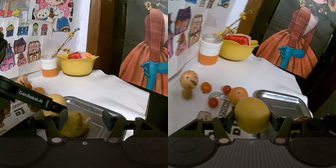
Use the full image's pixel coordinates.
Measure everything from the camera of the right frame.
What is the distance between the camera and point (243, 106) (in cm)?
12.9

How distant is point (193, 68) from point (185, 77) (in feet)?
0.360

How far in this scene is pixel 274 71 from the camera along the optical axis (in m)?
0.500

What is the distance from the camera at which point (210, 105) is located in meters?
0.195

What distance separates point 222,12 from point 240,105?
1.367 ft

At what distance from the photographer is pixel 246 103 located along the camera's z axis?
0.134 m

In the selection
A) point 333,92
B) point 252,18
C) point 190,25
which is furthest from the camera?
point 333,92

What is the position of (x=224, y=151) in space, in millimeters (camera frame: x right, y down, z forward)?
(-17, 40, 45)

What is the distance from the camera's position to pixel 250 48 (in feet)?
1.246

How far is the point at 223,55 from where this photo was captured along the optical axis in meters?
0.386

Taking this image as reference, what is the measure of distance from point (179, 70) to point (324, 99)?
1.027m

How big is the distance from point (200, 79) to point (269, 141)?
27.0 cm

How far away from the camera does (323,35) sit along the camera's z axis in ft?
2.034

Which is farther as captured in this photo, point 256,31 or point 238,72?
point 256,31

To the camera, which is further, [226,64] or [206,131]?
[226,64]

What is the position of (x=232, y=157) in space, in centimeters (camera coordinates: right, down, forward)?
(-1.1, 3.9, 4.0)

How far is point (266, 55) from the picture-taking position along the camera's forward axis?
2.601 ft
